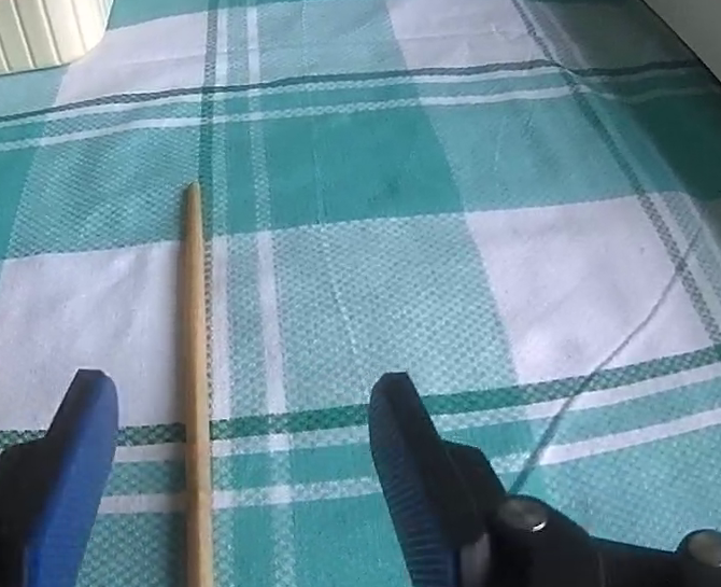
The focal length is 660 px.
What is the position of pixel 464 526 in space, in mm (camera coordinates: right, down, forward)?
(14, 30, 83)

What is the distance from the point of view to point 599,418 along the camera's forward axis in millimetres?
198

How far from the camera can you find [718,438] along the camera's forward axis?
0.192 metres

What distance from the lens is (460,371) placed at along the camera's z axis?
0.684 ft

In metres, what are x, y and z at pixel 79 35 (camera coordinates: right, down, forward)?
(-0.147, -0.136, 0.308)

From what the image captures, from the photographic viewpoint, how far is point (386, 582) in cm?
16.7

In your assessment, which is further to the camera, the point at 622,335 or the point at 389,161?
the point at 389,161

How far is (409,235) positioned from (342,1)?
0.186m

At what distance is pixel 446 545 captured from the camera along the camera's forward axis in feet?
0.266

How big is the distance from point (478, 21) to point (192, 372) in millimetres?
256

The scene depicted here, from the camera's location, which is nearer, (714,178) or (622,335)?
(622,335)

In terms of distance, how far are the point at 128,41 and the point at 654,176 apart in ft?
0.912

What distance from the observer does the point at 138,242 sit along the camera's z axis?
23.8cm

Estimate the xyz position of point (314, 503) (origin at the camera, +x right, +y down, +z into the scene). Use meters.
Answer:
(-0.011, 0.059, 0.180)

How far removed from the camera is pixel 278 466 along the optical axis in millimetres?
186

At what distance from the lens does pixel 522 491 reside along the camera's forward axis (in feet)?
0.602

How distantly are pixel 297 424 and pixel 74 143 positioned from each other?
171 mm

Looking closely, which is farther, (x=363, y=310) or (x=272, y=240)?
(x=272, y=240)

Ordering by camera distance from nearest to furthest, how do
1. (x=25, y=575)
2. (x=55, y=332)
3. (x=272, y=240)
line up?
(x=25, y=575), (x=55, y=332), (x=272, y=240)

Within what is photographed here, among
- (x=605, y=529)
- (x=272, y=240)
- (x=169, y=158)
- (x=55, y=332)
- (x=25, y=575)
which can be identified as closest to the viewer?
(x=25, y=575)

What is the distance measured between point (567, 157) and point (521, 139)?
2.2 cm

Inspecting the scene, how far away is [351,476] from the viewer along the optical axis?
7.32 inches

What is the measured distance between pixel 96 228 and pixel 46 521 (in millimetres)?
186
